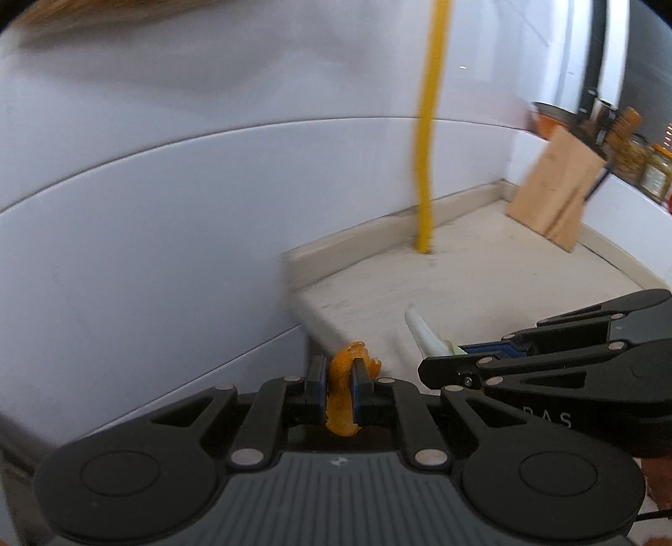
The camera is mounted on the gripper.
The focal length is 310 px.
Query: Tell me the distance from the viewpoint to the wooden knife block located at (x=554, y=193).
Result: 17.6 in.
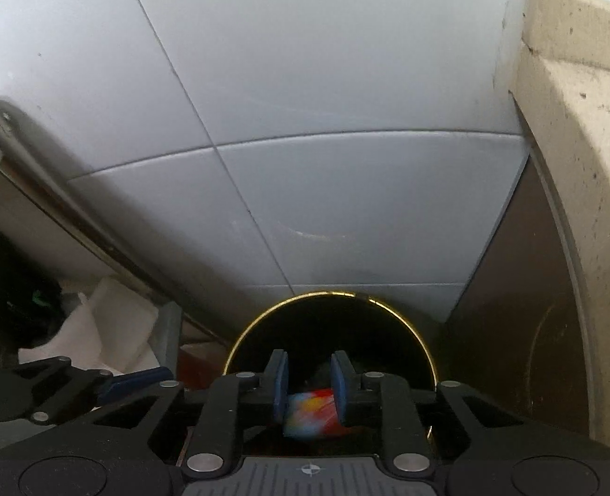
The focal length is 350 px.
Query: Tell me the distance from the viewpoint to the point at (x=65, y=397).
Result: 4.8 in.
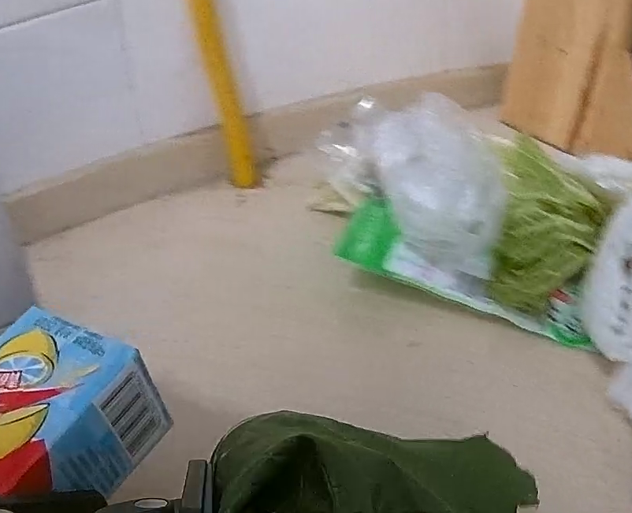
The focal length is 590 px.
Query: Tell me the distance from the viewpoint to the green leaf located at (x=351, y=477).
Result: 3.9 in.
